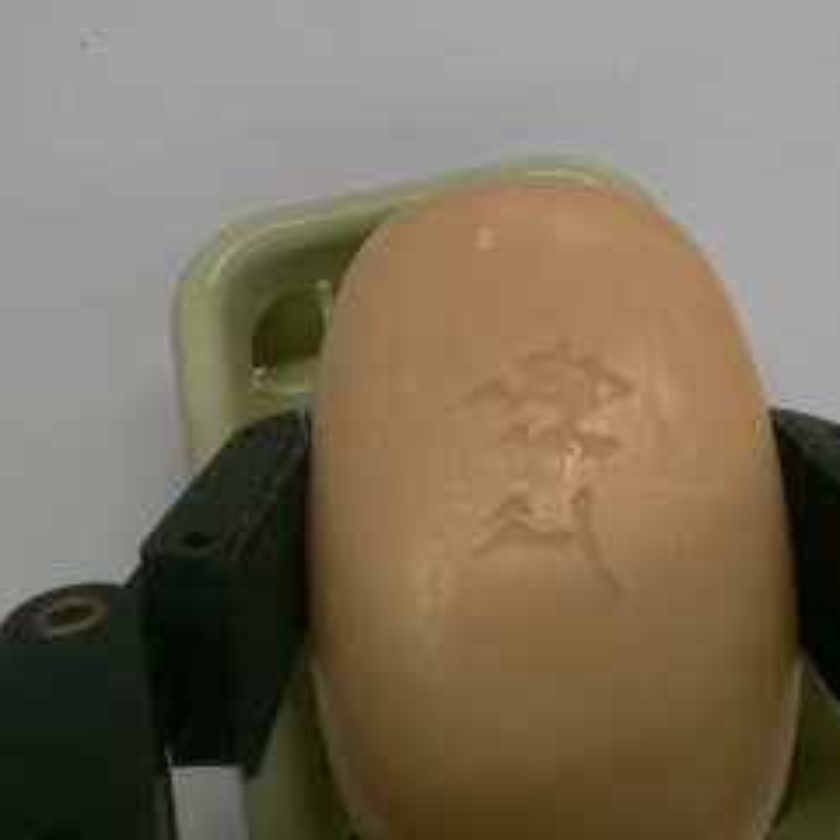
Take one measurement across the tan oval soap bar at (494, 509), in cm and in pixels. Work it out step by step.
Real size ≈ 5.0 cm
Endpoints: (313, 509), (782, 509)
Size in pixels = 782 − 313 = 469 px
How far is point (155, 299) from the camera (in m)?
0.156
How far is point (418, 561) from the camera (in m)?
0.073
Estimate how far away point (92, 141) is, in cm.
17.2
